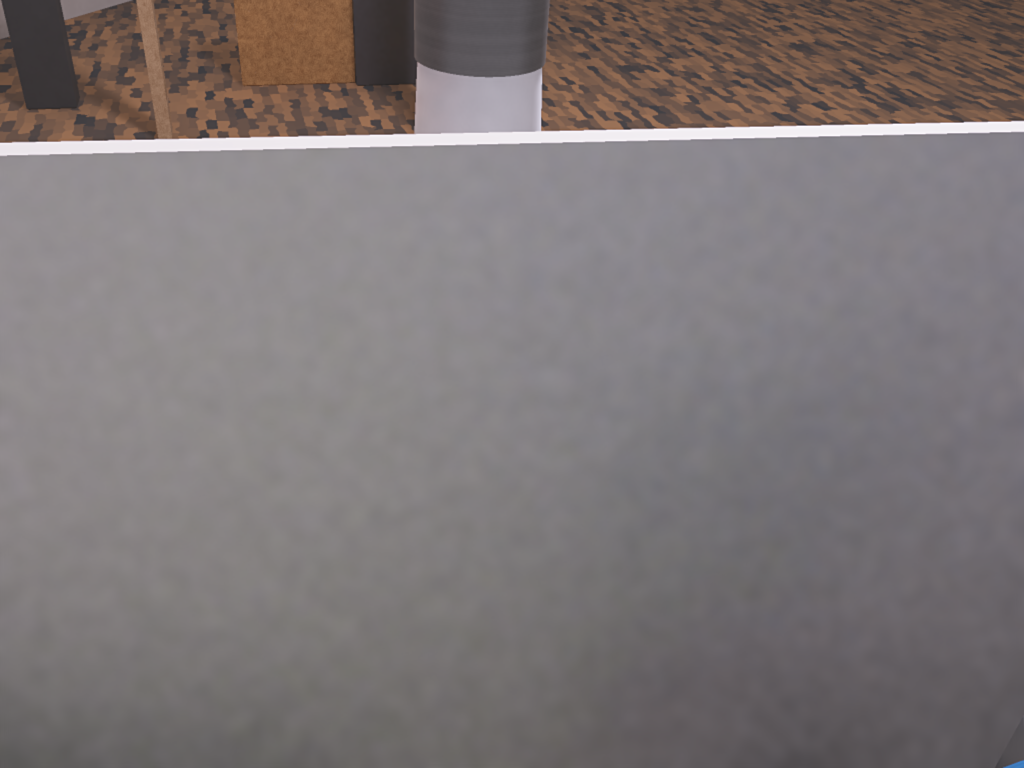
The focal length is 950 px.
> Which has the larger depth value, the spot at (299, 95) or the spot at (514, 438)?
The spot at (299, 95)
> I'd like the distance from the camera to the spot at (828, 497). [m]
0.219 m
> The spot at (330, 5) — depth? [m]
2.770 m
